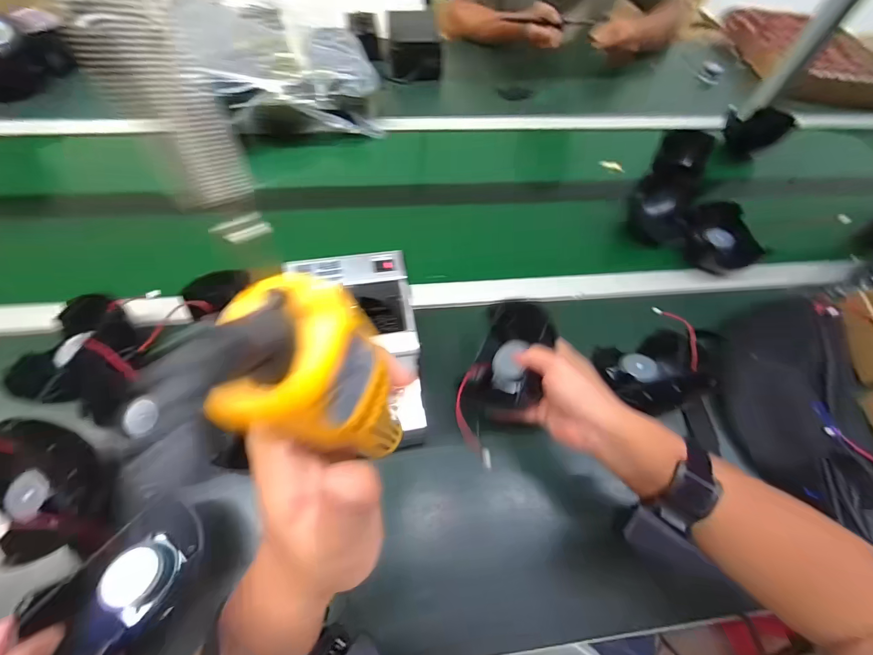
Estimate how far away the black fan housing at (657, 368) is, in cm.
46.7
